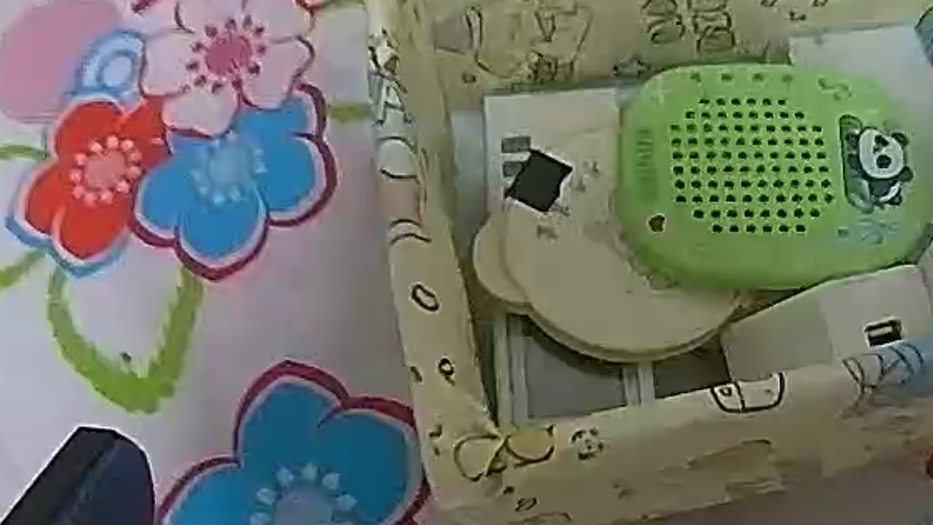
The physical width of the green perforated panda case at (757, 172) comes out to 3.4 in.
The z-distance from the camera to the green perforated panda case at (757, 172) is 11.4 in.
